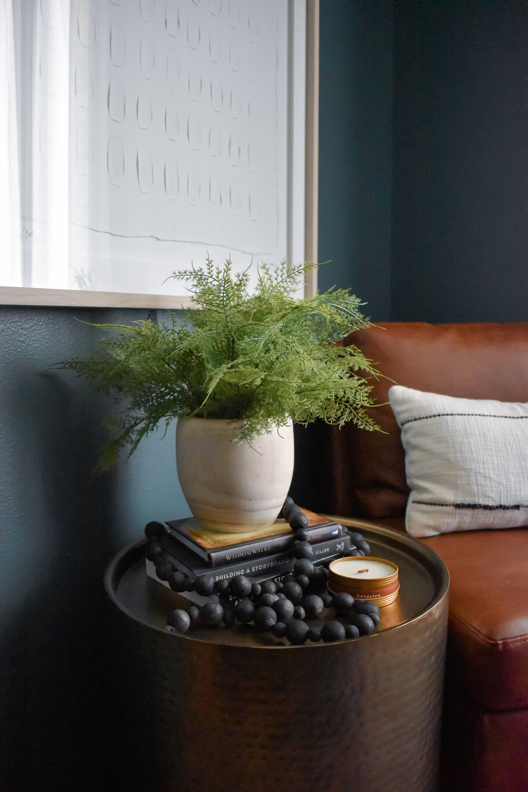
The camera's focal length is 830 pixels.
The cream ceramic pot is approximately 14.5 cm in width.
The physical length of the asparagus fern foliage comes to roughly 37.0 cm.
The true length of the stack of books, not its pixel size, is 24.2 cm.
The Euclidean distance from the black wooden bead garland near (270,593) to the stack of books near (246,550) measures 6.9 cm.
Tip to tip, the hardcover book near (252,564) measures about 20.9 cm.
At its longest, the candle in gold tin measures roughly 8.2 cm.
